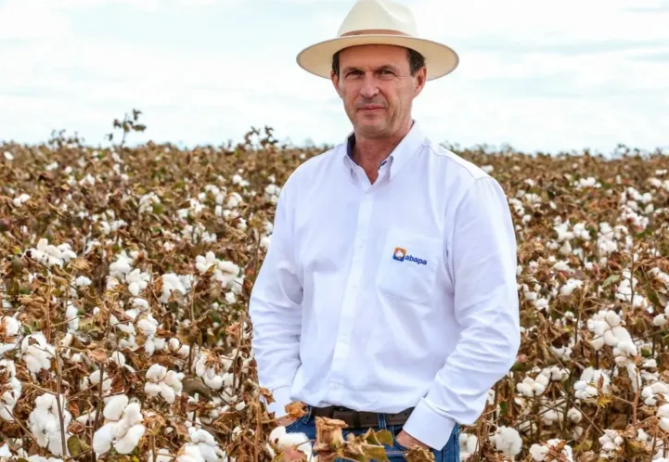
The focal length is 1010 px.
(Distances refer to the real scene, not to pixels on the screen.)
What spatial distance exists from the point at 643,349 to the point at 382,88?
8.32 ft

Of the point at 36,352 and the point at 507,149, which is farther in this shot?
the point at 507,149

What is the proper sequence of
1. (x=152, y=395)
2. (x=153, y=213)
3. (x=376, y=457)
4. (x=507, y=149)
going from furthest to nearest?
(x=507, y=149), (x=153, y=213), (x=152, y=395), (x=376, y=457)

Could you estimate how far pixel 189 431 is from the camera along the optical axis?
3.40 meters

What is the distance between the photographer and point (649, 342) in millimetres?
5648

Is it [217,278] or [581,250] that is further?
[581,250]

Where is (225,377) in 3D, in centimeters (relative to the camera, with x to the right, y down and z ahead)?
(-43, 58, 400)

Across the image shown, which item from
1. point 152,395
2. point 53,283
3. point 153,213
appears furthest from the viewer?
point 153,213

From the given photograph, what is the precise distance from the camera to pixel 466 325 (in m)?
2.84

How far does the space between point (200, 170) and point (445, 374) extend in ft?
27.4

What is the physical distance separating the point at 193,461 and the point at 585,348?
90.4 inches

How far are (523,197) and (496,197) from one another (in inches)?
242

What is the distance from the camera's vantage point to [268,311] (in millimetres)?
3293

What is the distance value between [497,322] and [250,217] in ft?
13.3

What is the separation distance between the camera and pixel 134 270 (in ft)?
15.8

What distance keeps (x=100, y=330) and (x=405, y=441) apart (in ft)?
4.50

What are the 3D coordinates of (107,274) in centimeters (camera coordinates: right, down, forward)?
(-120, 23, 534)

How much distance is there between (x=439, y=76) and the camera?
3402 millimetres

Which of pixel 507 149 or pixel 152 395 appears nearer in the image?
pixel 152 395

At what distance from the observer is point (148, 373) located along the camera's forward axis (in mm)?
3338

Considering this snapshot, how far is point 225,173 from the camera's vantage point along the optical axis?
11.0 meters

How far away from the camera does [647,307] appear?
5.09 m

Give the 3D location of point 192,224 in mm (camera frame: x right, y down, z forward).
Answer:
(-956, -47, 6786)
